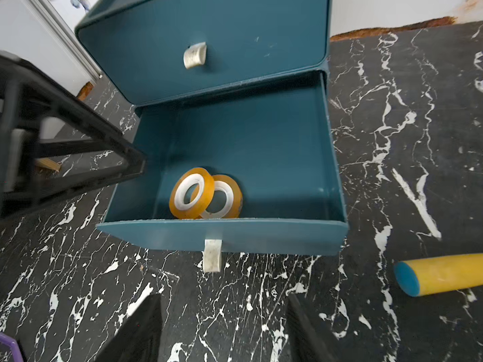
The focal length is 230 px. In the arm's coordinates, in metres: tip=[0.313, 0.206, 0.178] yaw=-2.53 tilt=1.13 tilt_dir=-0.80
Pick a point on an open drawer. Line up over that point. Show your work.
Open drawer: at (261, 237)
Spot straight below the gripper: (279, 334)
Offset right in the image: about 0.008 m (as if seen from straight overhead; perspective puts the point's pixel left of the landing spot)
Offset up in the image: about 0.047 m
Image right, in the arm's axes = (cos(yaw), sin(yaw)) = (cos(-2.53), sin(-2.53)) = (-0.819, -0.574)
Image up, in the arm's axes = (-sin(yaw), cos(yaw)) = (0.574, -0.819)
Move = offset right * image right + offset up * image up = 0.008 * (-0.819, -0.574) + 0.047 * (0.574, -0.819) = (0.020, -0.043) m
New position = tip + move = (0.313, 0.206) + (0.020, -0.043) = (0.333, 0.163) m
Distance to move = sqrt(0.020^2 + (-0.043)^2) = 0.047 m
Lined up before moving (within 0.02 m)? 0.047 >= 0.02, so no
